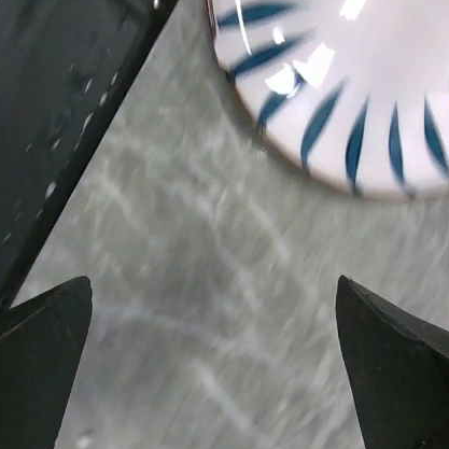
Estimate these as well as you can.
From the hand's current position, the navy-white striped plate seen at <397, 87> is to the right.
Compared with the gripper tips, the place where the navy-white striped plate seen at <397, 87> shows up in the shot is higher.
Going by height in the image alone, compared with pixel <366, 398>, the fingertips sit higher.
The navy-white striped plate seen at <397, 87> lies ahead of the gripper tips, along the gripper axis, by 12 centimetres.
